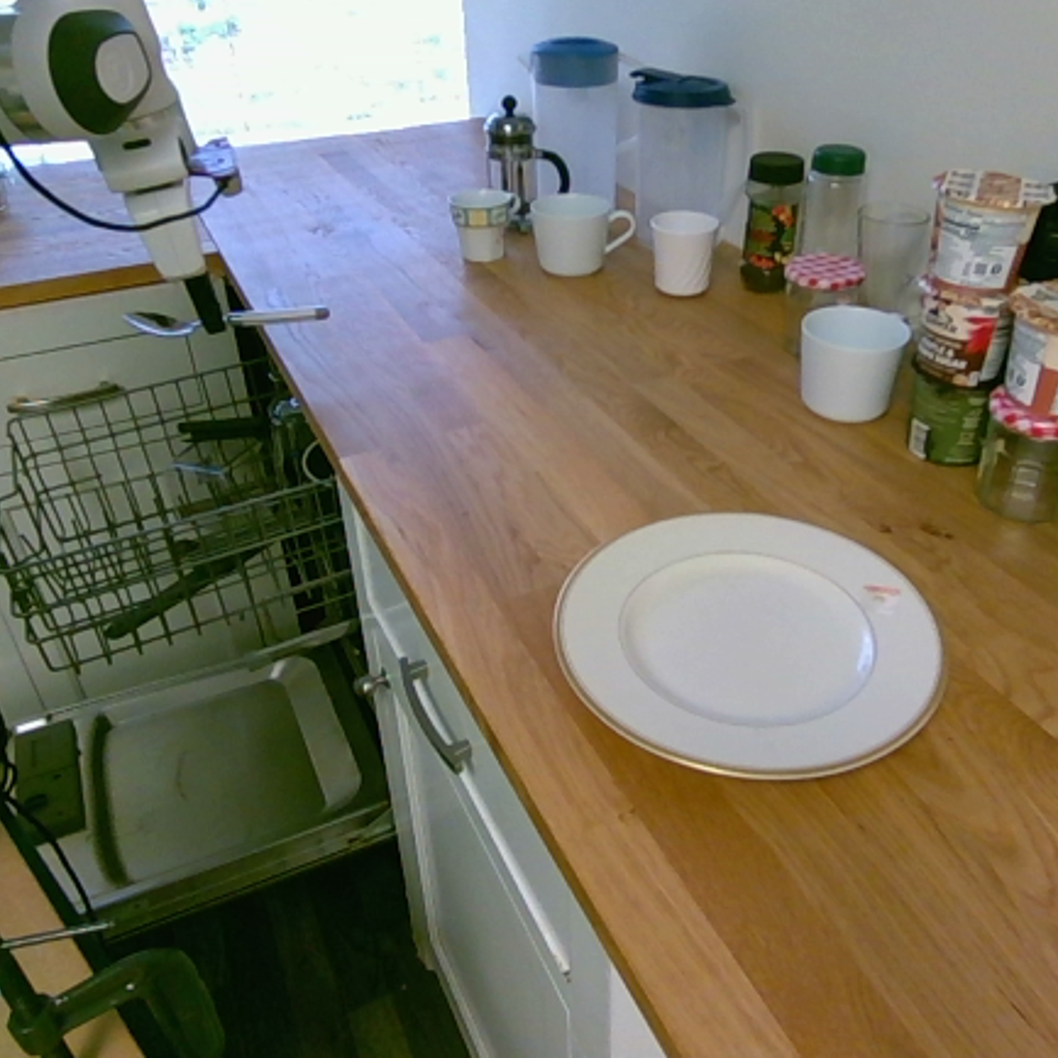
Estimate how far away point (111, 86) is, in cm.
70.4
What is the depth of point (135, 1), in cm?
75.6
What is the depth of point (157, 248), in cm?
79.5
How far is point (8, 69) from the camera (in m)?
0.669
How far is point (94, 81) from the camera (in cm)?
68.8
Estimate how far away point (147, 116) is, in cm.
78.8
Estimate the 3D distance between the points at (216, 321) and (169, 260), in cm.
14.1
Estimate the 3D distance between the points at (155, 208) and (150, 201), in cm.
0.7
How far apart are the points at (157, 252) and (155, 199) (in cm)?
4.4
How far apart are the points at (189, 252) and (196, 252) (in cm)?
0.6
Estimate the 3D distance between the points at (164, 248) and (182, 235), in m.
0.018
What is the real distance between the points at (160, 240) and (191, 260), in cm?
2.9
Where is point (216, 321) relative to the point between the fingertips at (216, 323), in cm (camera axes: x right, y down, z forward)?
0.5, -0.1, -1.2
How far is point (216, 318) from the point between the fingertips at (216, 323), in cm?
1.5
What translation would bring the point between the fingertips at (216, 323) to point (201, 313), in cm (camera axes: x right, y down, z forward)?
-0.5, -0.6, -2.4
